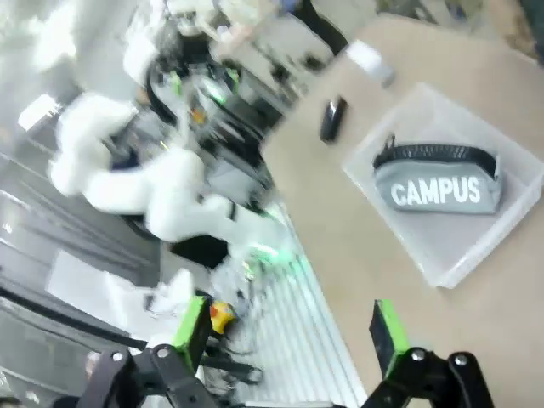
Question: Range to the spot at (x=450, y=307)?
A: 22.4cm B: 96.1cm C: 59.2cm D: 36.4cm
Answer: D

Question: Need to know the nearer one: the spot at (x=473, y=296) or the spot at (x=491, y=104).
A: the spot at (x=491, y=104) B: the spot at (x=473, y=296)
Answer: B

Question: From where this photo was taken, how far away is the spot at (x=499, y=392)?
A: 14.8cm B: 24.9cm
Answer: B

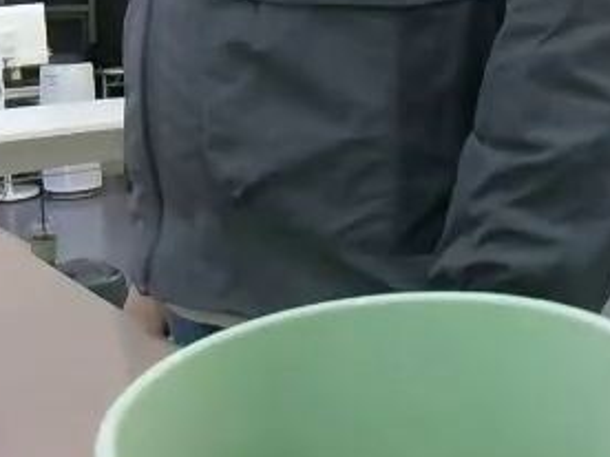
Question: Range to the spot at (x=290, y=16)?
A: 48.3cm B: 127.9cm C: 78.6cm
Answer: A

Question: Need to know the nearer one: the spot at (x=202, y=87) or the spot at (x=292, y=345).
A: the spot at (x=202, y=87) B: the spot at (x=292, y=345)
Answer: B

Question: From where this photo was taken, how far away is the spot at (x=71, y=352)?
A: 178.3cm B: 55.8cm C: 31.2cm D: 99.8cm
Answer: B

